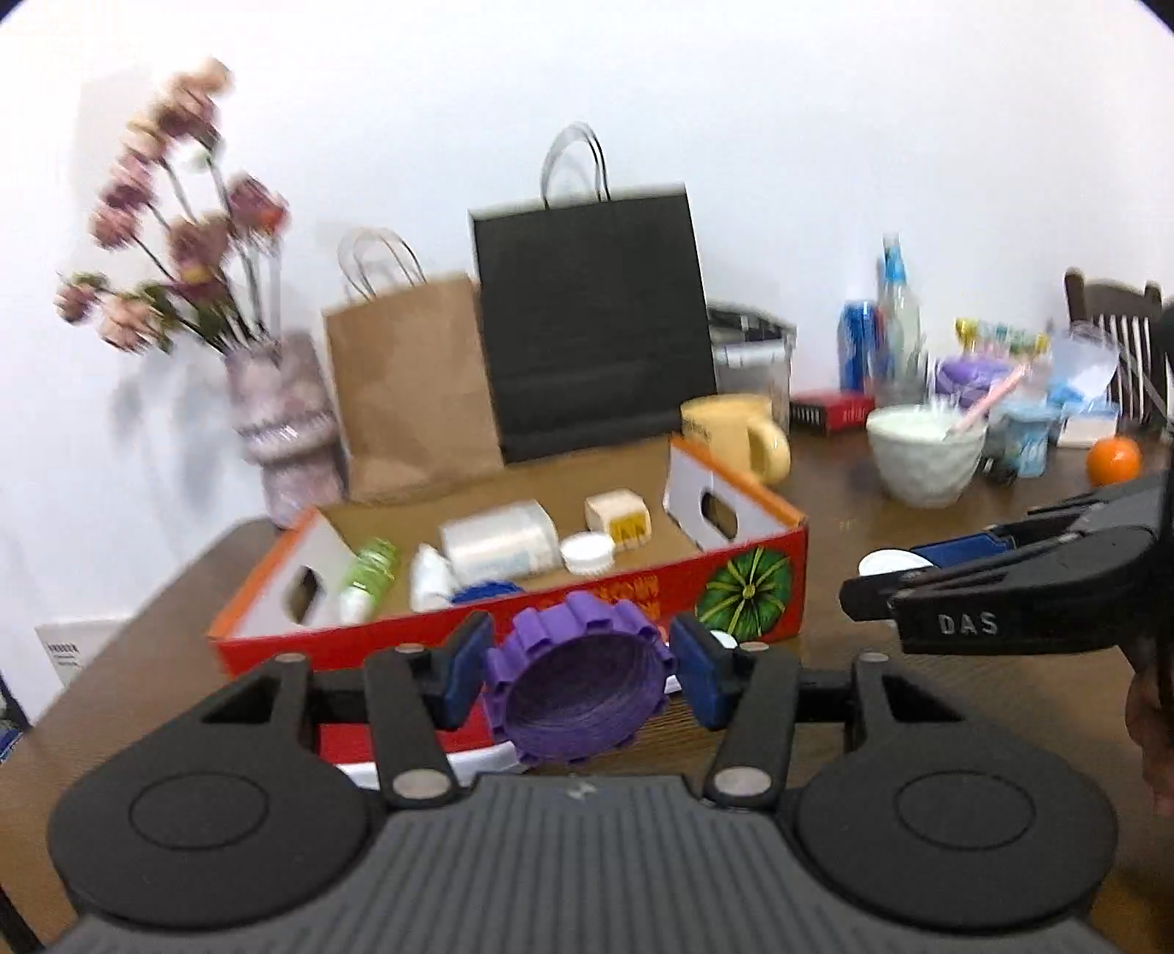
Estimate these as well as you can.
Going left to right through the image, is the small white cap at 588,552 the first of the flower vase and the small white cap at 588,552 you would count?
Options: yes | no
no
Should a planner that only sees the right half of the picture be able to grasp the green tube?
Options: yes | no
no
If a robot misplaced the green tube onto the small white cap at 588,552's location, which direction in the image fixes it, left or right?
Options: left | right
left
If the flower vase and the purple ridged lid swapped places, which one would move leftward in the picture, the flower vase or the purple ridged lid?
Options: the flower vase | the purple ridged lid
the purple ridged lid
